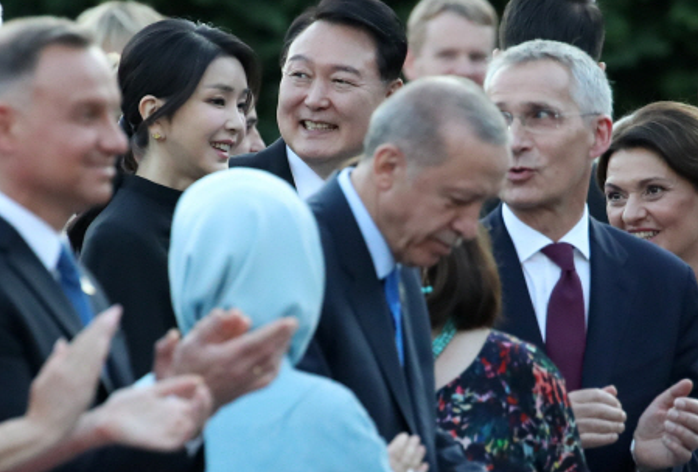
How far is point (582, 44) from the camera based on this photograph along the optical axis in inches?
475

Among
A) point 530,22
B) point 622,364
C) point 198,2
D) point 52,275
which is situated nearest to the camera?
point 52,275

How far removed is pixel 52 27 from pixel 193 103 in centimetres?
374

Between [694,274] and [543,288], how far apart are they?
2.07 feet

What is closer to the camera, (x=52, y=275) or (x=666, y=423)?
(x=52, y=275)

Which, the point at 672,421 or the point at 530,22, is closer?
the point at 672,421

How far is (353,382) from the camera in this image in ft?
21.5

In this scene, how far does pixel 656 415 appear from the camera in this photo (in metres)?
8.52

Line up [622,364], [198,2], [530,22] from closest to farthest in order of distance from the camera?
[622,364]
[530,22]
[198,2]

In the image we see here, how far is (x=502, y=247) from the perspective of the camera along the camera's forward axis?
29.5ft

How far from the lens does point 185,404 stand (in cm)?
522

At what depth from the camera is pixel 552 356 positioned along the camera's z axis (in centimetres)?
869

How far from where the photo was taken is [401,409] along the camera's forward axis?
260 inches

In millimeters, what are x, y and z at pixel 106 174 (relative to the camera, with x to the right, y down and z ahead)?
(-461, -117, 5817)

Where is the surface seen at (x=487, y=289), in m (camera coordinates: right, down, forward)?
(0.34, 0.13, 7.45)

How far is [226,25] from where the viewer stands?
71.7 ft

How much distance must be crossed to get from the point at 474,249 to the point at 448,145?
888 mm

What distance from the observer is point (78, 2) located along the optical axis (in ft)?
72.4

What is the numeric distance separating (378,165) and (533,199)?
7.51ft

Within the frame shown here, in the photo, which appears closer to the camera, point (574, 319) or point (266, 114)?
point (574, 319)

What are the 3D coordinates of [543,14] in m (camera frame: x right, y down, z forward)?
(0.76, -0.87, 12.05)

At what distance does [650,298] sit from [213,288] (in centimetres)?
346

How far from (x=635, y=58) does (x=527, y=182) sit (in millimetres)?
12973
